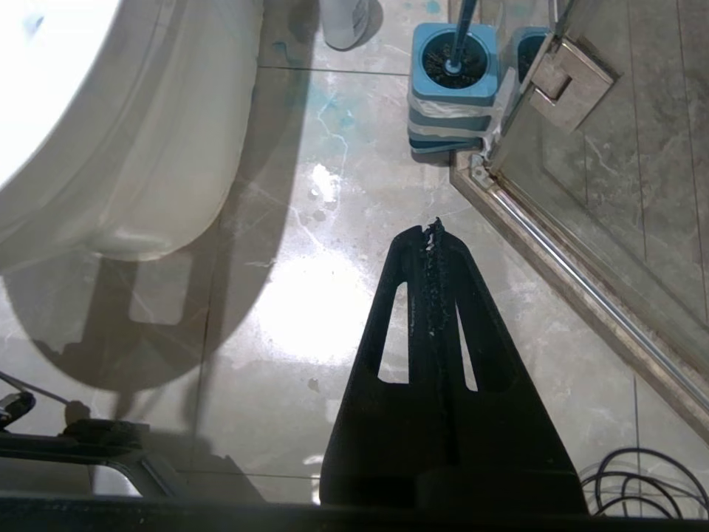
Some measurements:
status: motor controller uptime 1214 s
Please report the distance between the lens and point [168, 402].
26.0 in

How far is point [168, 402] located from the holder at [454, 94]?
21.2 in

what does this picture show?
a bathroom floor with shiny grey marbled tiles seen from above, with a white toilet on the left, a blue brush holder near the top, a glass shower door on the right and a black gripper reaching in from the bottom.

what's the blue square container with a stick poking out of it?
it looks like a toilet brush holder with the brush in it.

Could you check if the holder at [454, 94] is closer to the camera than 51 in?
Yes

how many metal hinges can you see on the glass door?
just one

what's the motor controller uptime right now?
the motor controller uptime is 1214 s.

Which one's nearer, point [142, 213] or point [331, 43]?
Point [142, 213]

